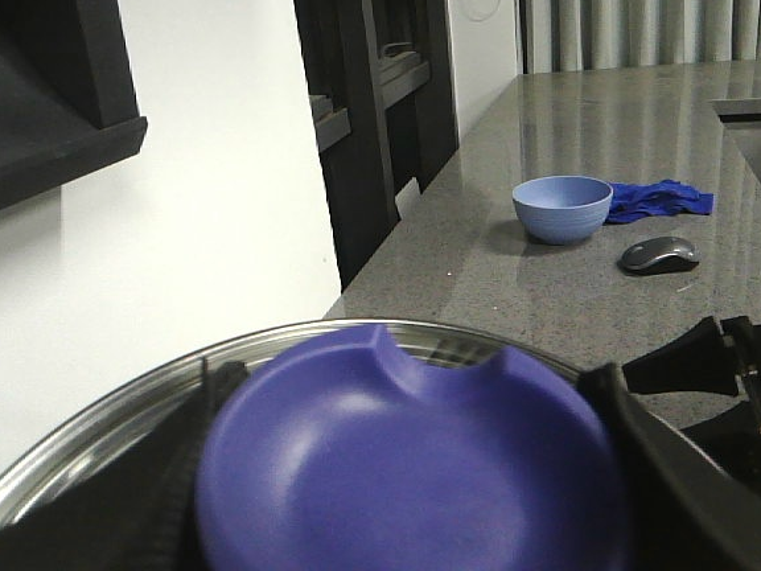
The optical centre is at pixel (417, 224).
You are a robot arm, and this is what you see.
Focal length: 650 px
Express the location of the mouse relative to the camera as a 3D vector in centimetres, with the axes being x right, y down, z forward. [30.5, 3.8, 82.7]
